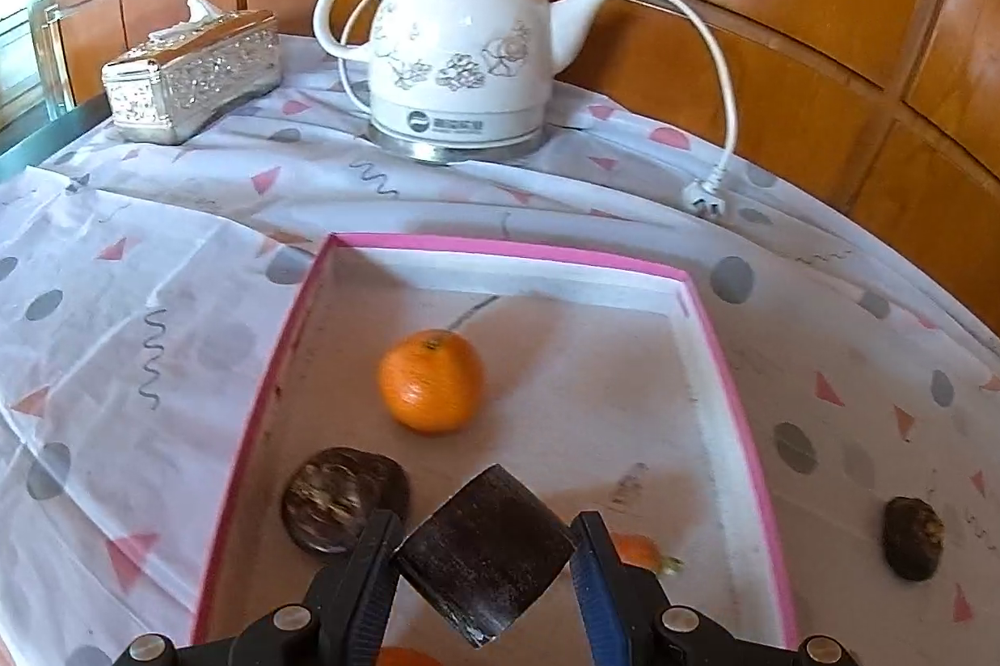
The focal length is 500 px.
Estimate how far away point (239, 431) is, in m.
0.19
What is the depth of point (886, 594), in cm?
17.1
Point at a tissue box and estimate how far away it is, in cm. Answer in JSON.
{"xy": [191, 71], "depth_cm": 33.3}
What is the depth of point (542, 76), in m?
0.32
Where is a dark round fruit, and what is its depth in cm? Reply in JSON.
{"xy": [343, 498], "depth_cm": 15.2}
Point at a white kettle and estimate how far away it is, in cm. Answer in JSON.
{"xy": [458, 65], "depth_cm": 28.8}
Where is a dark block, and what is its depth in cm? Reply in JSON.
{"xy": [485, 554], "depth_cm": 10.2}
